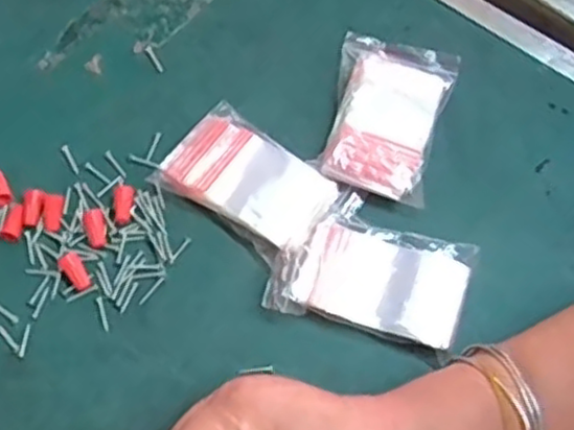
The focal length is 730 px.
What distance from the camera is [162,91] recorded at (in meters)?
0.490

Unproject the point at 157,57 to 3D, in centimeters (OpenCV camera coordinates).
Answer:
(-8.9, -10.8, 50.0)

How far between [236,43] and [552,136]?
221 mm

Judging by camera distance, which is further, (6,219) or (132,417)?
(6,219)

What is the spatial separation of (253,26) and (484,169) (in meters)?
0.189

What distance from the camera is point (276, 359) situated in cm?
41.8

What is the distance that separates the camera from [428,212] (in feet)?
1.461

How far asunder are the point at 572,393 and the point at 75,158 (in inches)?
12.76

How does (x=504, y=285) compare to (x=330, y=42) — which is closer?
(x=504, y=285)

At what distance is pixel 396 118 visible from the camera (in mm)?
458

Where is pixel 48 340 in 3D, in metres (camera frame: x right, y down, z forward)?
(-0.138, 0.073, 0.424)

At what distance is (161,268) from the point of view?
43.7 centimetres

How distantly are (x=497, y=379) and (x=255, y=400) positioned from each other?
0.118m

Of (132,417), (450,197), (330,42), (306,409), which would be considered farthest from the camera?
(330,42)

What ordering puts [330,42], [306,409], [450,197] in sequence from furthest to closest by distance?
[330,42]
[450,197]
[306,409]

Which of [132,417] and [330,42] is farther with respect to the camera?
[330,42]

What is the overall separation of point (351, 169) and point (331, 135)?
33 mm

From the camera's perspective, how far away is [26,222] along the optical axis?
450mm

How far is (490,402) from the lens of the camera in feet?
1.131

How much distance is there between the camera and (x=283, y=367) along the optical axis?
41.8 cm

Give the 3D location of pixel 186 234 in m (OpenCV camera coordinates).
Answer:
(-0.061, 0.012, 0.447)

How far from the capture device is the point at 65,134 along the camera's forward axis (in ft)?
1.571

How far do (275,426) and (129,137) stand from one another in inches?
8.94
